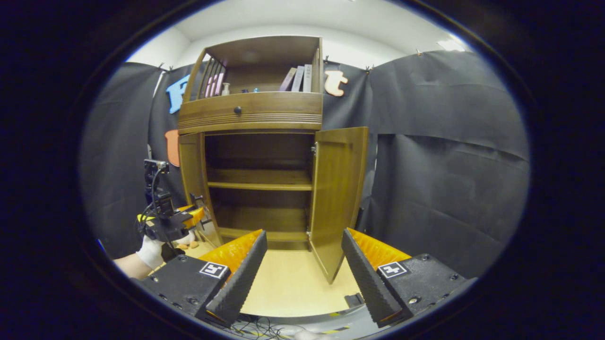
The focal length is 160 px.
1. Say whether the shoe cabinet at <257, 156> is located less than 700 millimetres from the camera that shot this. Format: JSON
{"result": false}
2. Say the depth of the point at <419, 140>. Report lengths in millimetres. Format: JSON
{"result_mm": 693}
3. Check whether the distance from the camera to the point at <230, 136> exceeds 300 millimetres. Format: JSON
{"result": true}
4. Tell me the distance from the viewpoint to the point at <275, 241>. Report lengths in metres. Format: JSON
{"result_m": 0.620}
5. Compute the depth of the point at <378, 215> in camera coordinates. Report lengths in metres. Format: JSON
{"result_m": 1.096}
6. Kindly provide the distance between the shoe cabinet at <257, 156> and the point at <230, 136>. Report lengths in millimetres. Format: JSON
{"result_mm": 227}
